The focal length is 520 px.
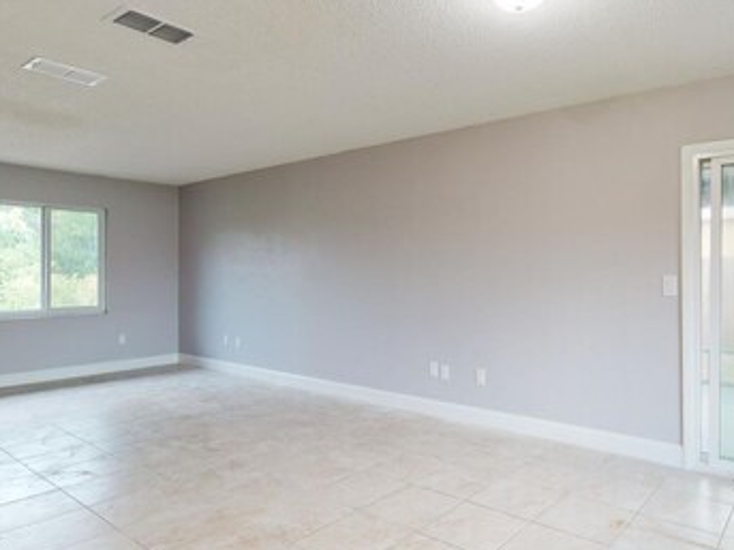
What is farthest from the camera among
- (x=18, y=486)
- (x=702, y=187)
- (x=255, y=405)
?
(x=255, y=405)

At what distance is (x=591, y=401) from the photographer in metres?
3.60

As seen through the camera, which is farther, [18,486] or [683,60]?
[18,486]

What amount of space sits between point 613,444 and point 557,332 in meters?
0.90

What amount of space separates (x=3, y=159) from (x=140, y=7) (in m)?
4.78

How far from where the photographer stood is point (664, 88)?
322cm

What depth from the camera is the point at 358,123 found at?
14.9 feet

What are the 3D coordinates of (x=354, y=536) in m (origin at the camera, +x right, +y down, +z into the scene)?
(-0.03, 1.30, 2.67)

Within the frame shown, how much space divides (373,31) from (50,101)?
9.14ft

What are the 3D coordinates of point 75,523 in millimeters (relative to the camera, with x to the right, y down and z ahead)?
(-1455, 1298, 3097)

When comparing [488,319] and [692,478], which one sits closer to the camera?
[692,478]

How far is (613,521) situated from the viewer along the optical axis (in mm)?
2536

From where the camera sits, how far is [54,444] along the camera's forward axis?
4.55 m

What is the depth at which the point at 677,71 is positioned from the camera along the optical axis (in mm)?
2945

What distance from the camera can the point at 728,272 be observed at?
9.81 ft

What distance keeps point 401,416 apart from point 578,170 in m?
2.67

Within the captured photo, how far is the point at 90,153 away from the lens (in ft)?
20.2

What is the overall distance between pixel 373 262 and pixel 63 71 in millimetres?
2764

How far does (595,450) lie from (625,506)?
89 centimetres

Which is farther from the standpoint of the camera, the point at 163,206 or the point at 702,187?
the point at 163,206

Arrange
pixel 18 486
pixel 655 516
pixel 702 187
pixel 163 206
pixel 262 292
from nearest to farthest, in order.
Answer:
1. pixel 655 516
2. pixel 702 187
3. pixel 18 486
4. pixel 262 292
5. pixel 163 206

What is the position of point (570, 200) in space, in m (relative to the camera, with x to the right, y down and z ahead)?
(1.57, -0.57, 3.74)

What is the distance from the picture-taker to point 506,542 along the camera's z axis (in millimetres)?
2444
